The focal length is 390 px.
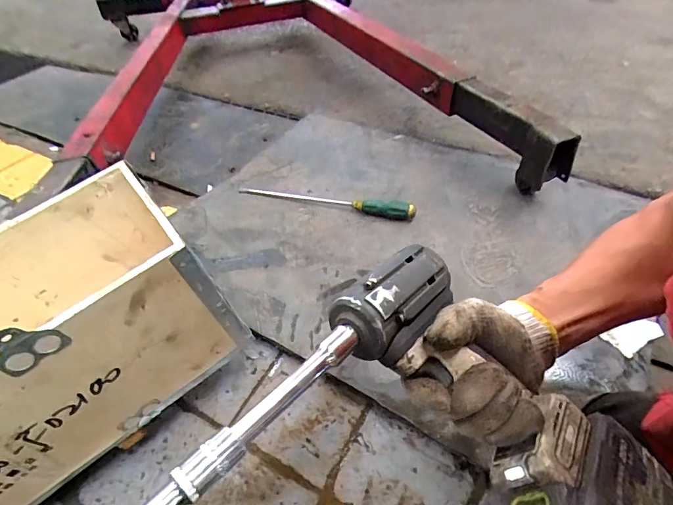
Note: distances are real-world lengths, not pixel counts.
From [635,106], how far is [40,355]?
135.7cm

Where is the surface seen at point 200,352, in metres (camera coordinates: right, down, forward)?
(-0.162, 0.119, 0.464)

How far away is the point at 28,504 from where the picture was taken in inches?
16.65

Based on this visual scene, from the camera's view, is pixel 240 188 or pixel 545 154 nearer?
pixel 545 154

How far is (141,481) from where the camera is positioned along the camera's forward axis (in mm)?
487

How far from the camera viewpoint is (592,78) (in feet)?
3.823

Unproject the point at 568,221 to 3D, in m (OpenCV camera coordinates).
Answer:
(0.441, -0.059, 0.743)

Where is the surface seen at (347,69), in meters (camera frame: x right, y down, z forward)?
(0.036, -0.602, 1.281)

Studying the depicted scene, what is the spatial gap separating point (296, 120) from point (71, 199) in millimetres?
775

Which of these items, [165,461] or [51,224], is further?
[165,461]

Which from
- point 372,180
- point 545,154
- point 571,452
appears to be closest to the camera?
point 571,452

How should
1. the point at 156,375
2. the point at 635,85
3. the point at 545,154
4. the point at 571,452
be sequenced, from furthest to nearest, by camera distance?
the point at 635,85, the point at 545,154, the point at 156,375, the point at 571,452

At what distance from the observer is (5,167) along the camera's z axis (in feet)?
3.226

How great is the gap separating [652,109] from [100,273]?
1.312 metres

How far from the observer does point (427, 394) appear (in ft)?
0.923

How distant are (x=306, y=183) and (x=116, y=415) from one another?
57.9 centimetres

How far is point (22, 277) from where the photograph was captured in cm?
45.8

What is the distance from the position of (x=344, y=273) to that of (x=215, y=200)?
35.8 cm

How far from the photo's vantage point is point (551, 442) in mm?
279

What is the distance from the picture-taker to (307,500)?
46.1 cm

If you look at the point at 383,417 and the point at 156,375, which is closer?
the point at 156,375

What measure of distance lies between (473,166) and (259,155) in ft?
1.648

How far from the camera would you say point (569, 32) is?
1381 mm
